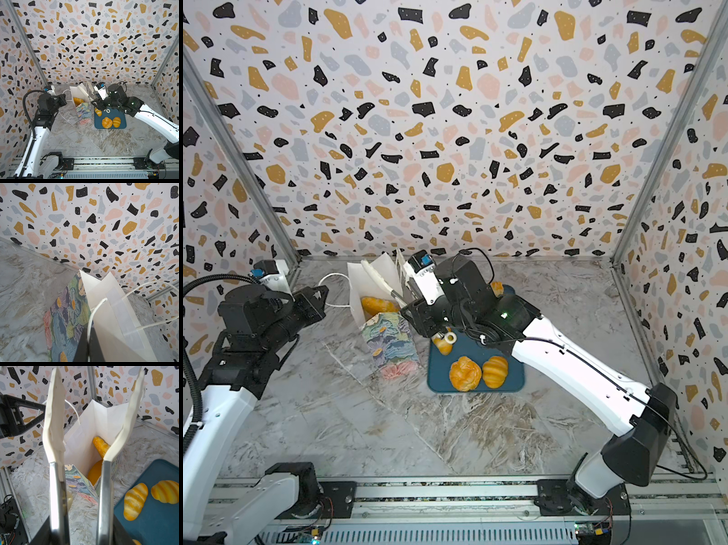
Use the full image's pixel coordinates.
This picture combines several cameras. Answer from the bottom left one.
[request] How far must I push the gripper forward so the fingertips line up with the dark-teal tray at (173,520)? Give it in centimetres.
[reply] 13.4 cm
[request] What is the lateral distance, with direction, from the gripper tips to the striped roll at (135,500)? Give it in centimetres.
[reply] Right: 17.6 cm
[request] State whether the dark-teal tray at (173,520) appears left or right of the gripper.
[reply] Right
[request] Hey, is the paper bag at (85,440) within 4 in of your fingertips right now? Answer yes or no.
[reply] No
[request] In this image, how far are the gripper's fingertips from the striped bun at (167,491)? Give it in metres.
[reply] 0.356 m
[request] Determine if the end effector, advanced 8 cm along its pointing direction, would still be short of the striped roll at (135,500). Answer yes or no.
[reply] Yes
